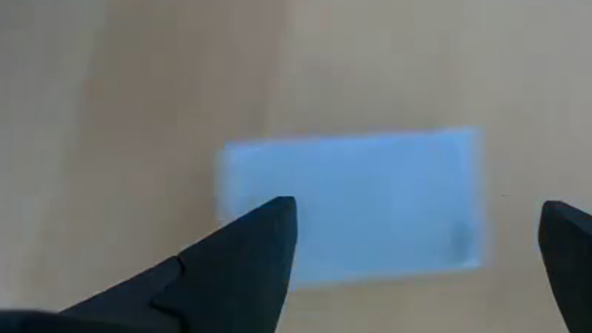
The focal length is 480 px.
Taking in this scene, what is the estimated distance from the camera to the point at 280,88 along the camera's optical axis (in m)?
0.13

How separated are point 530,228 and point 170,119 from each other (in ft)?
0.34

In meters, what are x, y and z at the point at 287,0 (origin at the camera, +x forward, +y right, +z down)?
(0.133, -0.002, -0.046)

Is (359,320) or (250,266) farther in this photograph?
(359,320)

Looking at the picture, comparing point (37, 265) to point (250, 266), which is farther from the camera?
point (37, 265)

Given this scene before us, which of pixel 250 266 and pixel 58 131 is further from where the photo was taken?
pixel 58 131

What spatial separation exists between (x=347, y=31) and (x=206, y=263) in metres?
0.08

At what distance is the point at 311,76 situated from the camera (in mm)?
133

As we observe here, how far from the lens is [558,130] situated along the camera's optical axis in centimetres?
13.1

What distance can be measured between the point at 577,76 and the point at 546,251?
6.4 cm

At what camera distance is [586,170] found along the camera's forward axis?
0.13 metres

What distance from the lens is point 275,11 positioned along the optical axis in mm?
133

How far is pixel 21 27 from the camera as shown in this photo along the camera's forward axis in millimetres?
135

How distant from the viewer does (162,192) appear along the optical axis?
0.13m

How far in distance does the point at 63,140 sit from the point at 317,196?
68mm

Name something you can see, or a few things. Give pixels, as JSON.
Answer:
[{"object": "pale lilac flat block", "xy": [354, 204]}]

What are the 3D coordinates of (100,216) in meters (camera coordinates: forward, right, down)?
(0.134, -0.050, 0.013)

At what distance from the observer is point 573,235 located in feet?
0.27
